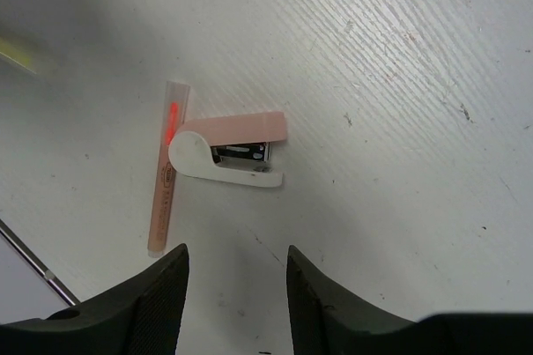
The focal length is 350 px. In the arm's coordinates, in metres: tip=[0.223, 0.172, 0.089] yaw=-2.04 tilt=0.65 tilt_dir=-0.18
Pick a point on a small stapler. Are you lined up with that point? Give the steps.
Small stapler: pixel (226, 149)
Where the gripper would land if lowered straight down: (267, 208)
Error right in the picture ~ -0.021 m
Error up in the picture ~ 0.040 m
Picture right, in the arm's axes = (cos(yaw), sin(yaw)) = (cos(-2.04), sin(-2.04)) = (-0.452, -0.892)
Picture up, in the arm's axes = (-sin(yaw), cos(yaw)) = (0.892, -0.452)
Move = error right * picture right + error up * picture up = -0.021 * (-0.452, -0.892) + 0.040 * (0.892, -0.452) = (0.045, 0.001) m
Target = tip + move = (0.223, 0.172) + (0.045, 0.001) = (0.268, 0.173) m
Distance to move = sqrt(0.045**2 + 0.001**2) = 0.045 m
Lined up (within 0.02 m)? 0.045 >= 0.02, so no
